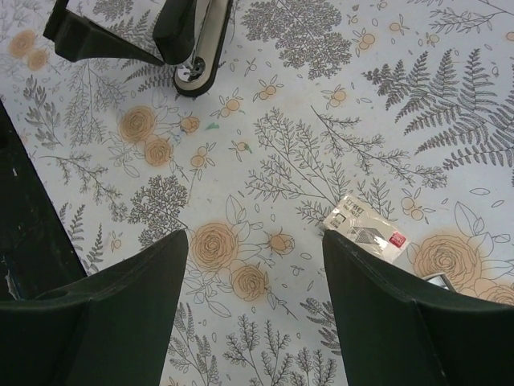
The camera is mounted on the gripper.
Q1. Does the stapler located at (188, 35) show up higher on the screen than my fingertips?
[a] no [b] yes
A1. [b] yes

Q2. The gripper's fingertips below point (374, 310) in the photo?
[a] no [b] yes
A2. [a] no

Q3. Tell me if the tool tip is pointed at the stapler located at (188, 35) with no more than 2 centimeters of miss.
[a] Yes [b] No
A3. [b] No

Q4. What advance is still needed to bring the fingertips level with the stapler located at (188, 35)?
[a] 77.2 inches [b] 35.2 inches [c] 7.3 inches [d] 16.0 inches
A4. [c] 7.3 inches

